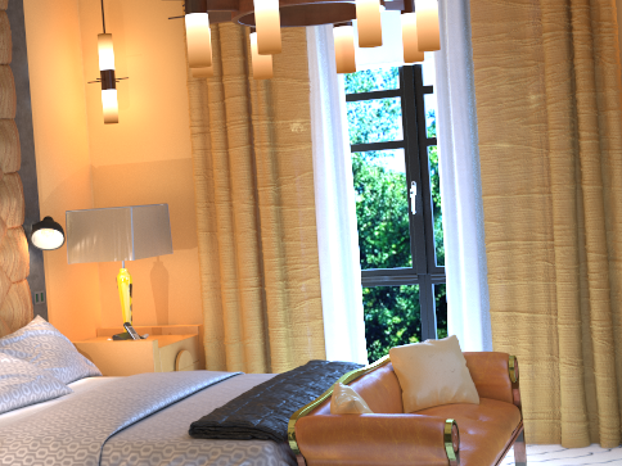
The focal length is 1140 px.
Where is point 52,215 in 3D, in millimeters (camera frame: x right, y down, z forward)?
(-1510, -104, 6586)

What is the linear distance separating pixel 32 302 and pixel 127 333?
561mm

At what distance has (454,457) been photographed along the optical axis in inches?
159

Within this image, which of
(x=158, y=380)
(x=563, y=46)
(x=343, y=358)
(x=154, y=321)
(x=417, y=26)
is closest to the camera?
(x=417, y=26)

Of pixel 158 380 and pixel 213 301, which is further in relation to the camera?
pixel 213 301

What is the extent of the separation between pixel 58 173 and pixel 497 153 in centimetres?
255

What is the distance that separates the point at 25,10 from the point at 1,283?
5.31 ft

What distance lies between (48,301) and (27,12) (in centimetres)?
166

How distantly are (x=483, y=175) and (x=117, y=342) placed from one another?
2.20m

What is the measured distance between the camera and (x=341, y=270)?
6471mm

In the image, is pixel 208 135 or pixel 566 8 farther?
pixel 208 135

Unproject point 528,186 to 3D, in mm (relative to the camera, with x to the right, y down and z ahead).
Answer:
(1148, -244, 6064)

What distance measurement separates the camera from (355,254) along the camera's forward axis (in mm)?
6455

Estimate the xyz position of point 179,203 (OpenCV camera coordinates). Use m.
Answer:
(-0.80, -0.18, 6.86)

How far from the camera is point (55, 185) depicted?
6.64m

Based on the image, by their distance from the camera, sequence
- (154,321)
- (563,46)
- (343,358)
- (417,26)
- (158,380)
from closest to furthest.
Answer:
(417,26)
(158,380)
(563,46)
(343,358)
(154,321)

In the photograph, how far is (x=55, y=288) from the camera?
21.6 feet

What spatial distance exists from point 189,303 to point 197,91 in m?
1.29

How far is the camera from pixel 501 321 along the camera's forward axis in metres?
6.14

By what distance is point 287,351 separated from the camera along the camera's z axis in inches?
256

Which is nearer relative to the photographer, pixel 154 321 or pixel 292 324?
pixel 292 324

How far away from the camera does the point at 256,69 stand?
4.96 metres

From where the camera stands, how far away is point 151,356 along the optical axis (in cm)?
620
